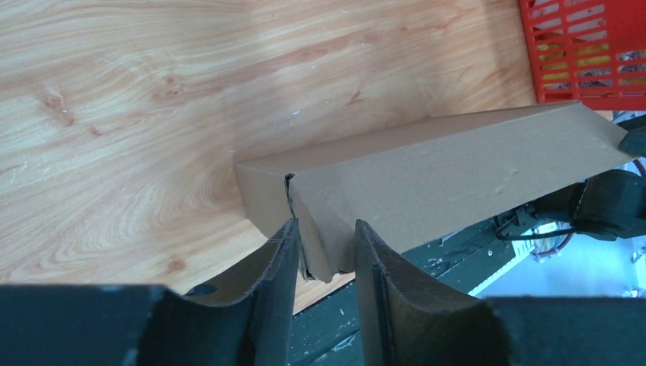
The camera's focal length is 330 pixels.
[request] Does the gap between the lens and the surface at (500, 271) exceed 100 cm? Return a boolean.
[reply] False
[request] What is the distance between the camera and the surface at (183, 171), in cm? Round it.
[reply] 32 cm.
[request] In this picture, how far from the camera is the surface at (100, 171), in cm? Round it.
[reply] 29 cm.
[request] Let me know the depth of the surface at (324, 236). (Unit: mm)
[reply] 166 mm.
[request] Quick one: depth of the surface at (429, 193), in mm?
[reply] 191 mm.
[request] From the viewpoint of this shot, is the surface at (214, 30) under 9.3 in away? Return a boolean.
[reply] False
